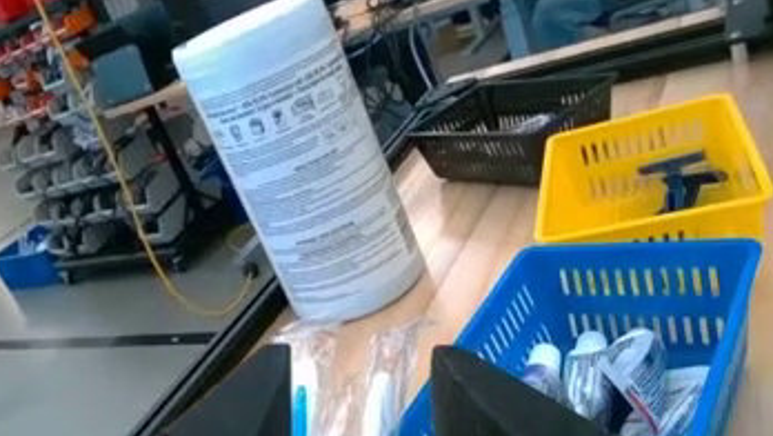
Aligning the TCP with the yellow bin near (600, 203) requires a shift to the right.
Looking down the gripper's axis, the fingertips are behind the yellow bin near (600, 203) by 38.8 cm.
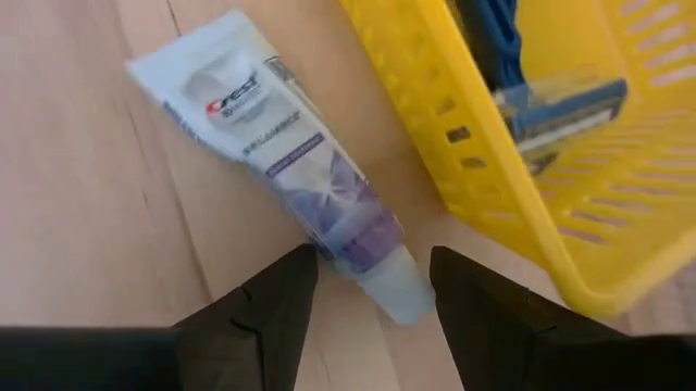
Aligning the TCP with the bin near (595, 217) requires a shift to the right.
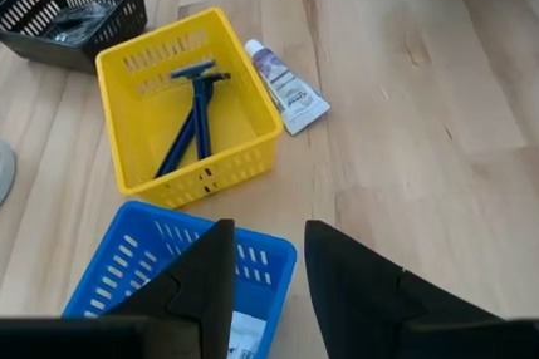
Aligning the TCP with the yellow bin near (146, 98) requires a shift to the left.
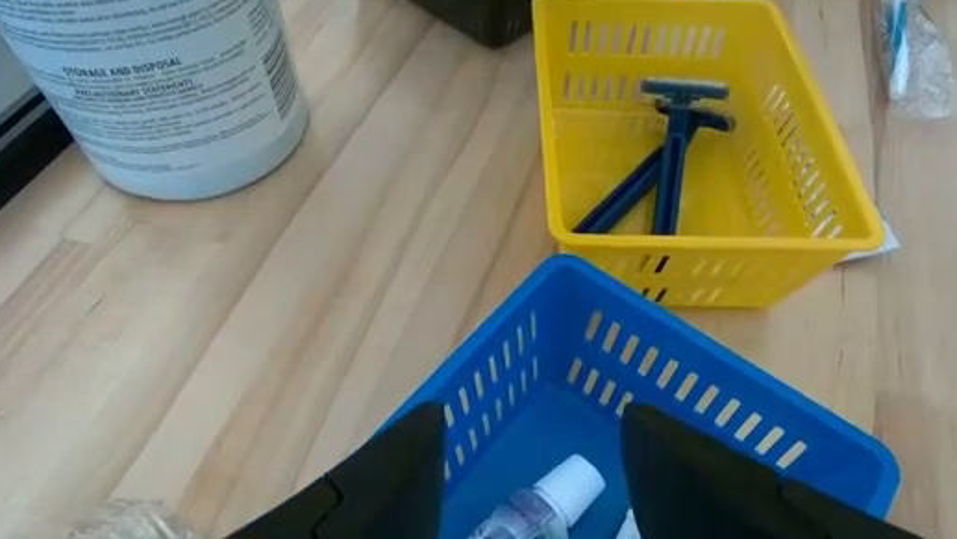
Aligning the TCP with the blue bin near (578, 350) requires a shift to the right.
